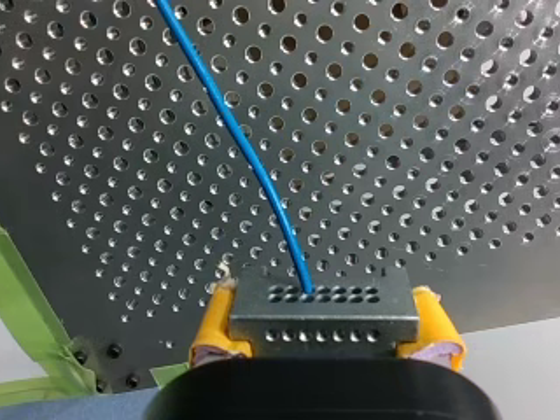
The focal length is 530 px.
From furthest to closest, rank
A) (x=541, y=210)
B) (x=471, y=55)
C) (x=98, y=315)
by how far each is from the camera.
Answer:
1. (x=98, y=315)
2. (x=541, y=210)
3. (x=471, y=55)

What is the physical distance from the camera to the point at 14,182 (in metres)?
0.35

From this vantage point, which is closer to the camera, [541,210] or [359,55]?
[359,55]

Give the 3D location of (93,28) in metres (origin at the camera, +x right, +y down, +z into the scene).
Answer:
(-0.100, -0.098, 0.296)

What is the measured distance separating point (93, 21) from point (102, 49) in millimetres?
15

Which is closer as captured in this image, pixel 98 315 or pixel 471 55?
pixel 471 55

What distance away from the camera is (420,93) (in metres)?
0.29

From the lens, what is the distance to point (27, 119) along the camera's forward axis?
0.33 meters

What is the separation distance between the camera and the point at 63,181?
1.131 ft

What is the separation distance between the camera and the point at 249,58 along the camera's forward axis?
0.29m

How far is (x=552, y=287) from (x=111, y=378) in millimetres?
330

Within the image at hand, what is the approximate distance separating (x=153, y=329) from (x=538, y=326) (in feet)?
0.90

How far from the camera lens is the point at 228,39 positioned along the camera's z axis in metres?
0.29

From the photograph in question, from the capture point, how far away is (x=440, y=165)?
306mm

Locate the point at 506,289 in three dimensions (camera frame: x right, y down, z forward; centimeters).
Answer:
(15.0, 5.3, 33.9)

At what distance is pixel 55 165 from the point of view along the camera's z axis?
338 mm

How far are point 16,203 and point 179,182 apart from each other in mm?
110
